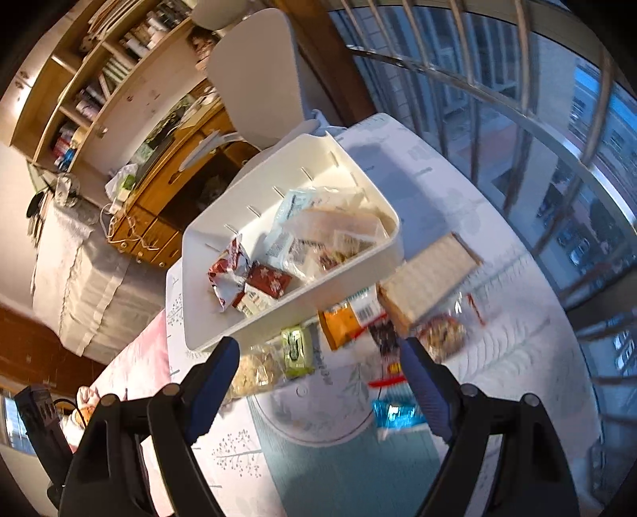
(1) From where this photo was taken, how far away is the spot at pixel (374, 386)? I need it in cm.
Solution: The depth is 24.2 cm.
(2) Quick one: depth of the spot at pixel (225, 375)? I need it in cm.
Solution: 9.3 cm, roughly.
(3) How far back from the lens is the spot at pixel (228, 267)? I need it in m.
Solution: It's roughly 0.331 m from the lens.
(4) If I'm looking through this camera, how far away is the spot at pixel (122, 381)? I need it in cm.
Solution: 78.4 cm from the camera.
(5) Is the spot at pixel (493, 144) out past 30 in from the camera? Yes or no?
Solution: Yes
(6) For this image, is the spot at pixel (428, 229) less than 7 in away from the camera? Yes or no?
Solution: No
